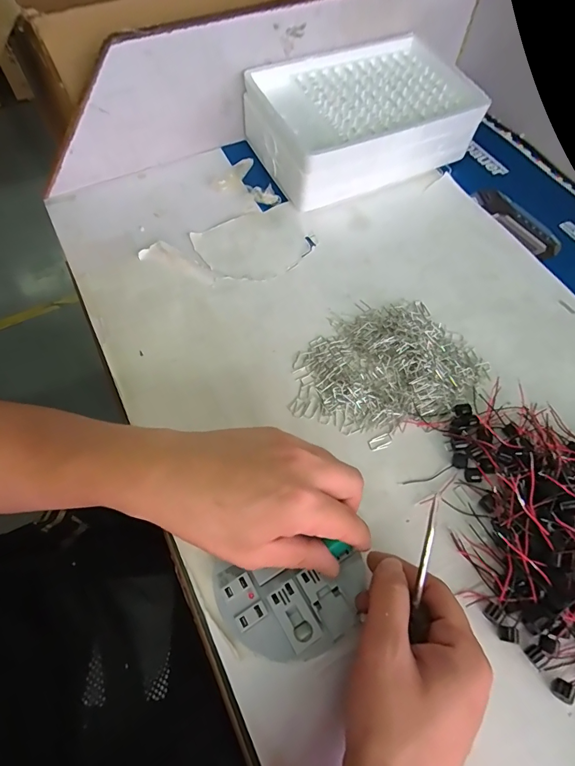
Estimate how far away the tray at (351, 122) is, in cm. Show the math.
Endpoints: (251, 147), (486, 96)
Actual span ≈ 29.0 cm
Span in pixels = √((486 − 251)² + (147 − 96)²) = 240 px
Focal length ≈ 410 px
Distance from the camera = focal length × actual span ÷ span in pixels = 410 × 29.0 ÷ 240 = 49.5 cm
